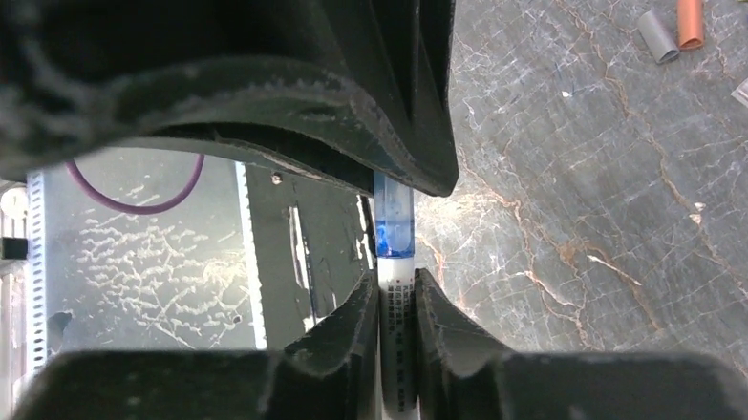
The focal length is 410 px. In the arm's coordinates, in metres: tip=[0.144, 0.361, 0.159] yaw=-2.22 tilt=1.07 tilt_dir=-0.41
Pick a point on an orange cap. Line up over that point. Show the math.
Orange cap: at (687, 38)
Spot straight below the gripper: (488, 281)
Gap right in the picture ≈ 0.125 m
Gap up in the picture ≈ 0.141 m
Picture right, in the arm's axes = (cos(yaw), sin(yaw)) = (cos(-2.22), sin(-2.22)) = (-0.605, -0.797)
Picture up, in the arm's axes = (-sin(yaw), cos(yaw)) = (0.797, -0.605)
Move = gap right * picture right + gap up * picture up = 0.125 * (-0.605, -0.797) + 0.141 * (0.797, -0.605) = (0.037, -0.185) m
Target = tip + move = (0.144, 0.361) + (0.037, -0.185) = (0.181, 0.176) m
Length of the move = sqrt(0.037^2 + (-0.185)^2) = 0.189 m
Lined up already (within 0.02 m)? 0.189 >= 0.02, so no
